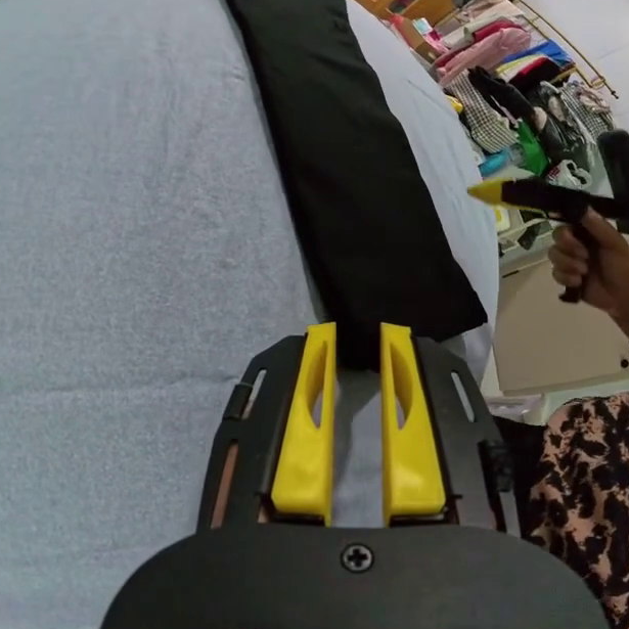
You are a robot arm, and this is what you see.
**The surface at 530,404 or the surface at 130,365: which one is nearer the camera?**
surface at 130,365

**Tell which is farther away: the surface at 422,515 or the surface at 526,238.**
surface at 526,238

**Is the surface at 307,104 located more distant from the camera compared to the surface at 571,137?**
no

